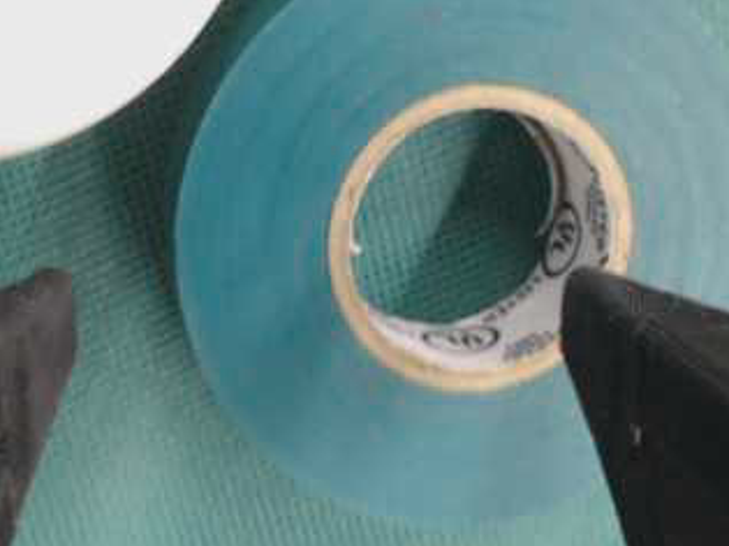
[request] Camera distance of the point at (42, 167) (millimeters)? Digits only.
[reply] 178
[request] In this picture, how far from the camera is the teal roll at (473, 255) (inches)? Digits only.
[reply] 7.7
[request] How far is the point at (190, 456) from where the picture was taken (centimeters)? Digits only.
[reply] 19.2
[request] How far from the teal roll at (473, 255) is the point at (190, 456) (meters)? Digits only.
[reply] 0.045
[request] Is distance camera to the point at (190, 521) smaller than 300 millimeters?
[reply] Yep.
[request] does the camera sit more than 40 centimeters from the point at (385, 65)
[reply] Nope.
